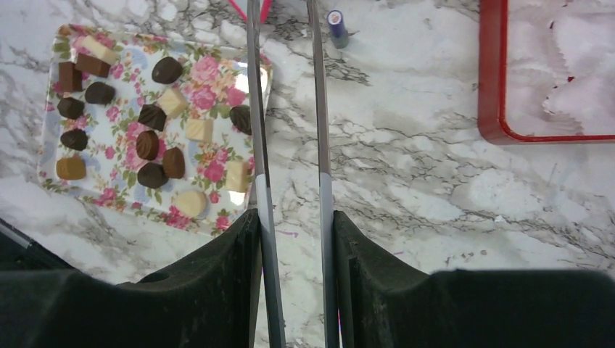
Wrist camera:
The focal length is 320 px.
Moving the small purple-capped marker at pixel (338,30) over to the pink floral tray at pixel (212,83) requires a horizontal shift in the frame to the left.
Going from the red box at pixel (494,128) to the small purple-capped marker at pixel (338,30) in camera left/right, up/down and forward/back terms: 13.5 cm to the left, 9.5 cm up and 2.1 cm forward.
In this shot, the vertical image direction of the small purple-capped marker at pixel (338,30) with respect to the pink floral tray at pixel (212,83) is up.
